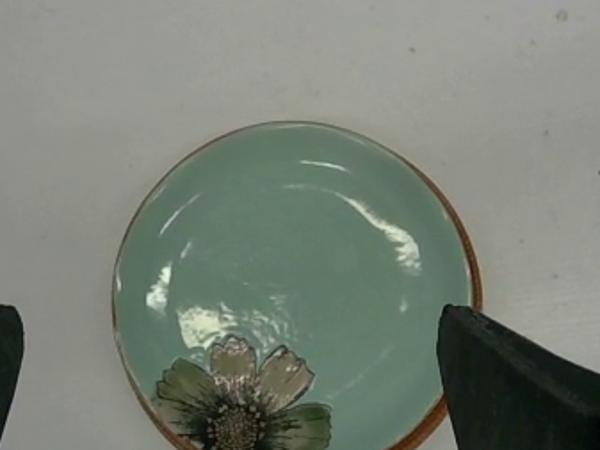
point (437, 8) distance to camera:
47 cm
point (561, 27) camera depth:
45 cm
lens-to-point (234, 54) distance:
47 cm
